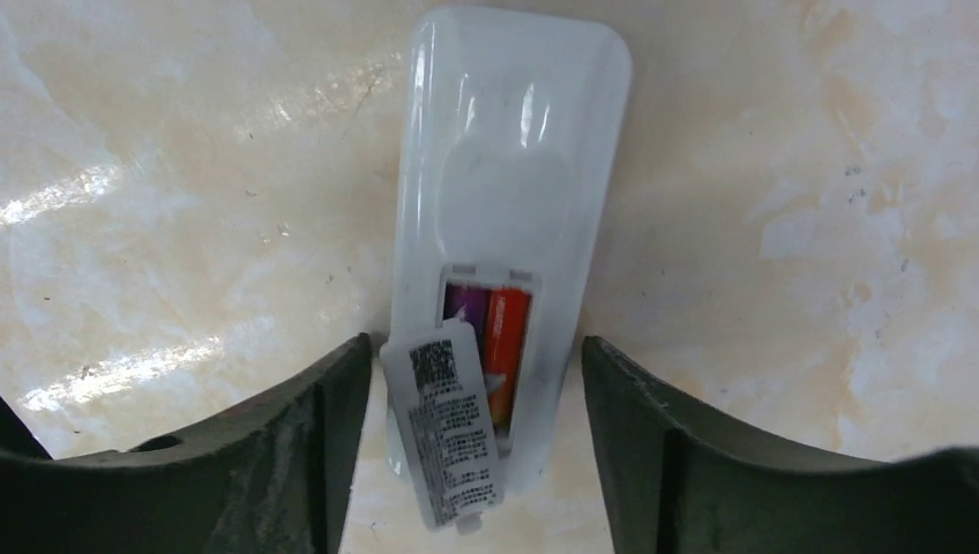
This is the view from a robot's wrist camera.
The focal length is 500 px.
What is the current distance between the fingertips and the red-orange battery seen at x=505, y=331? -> 2.8 centimetres
